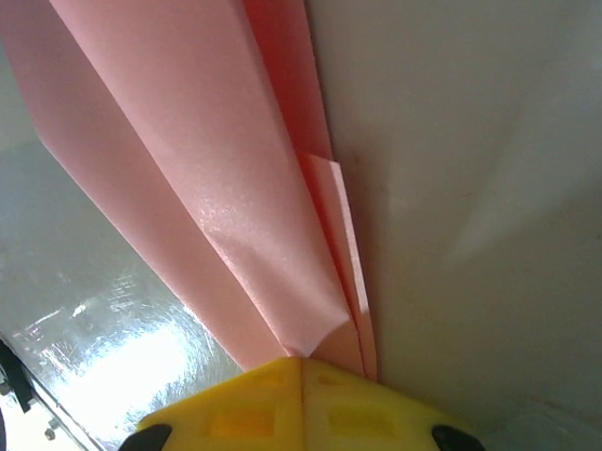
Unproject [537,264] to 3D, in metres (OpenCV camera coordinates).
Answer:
(0.030, 0.005, 0.054)

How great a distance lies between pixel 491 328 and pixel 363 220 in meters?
0.024

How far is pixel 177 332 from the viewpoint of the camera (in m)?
0.125

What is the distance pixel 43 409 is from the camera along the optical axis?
1.076 feet

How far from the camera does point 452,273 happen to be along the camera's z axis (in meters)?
0.062

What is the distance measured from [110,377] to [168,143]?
0.143 m

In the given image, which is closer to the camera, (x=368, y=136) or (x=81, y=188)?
(x=368, y=136)

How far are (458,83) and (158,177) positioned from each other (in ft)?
0.230

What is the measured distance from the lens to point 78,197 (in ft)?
0.420

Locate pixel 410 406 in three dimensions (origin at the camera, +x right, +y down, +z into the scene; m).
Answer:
(0.018, 0.030, 0.070)

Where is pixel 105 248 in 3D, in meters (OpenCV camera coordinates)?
(-0.061, 0.007, 0.131)

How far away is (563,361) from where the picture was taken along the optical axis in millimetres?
57

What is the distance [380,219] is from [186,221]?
51mm

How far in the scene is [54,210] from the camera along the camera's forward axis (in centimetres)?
14.4

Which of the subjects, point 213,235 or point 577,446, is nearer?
point 577,446

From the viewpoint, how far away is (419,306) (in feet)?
0.222

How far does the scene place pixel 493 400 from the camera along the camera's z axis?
0.219 feet

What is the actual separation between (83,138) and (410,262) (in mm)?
90

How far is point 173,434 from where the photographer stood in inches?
2.41

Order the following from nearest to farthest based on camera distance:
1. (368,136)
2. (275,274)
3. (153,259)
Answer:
(368,136)
(275,274)
(153,259)

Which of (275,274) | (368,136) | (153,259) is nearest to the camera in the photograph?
(368,136)

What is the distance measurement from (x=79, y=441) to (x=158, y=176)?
0.289 metres

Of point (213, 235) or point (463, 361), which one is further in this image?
point (213, 235)
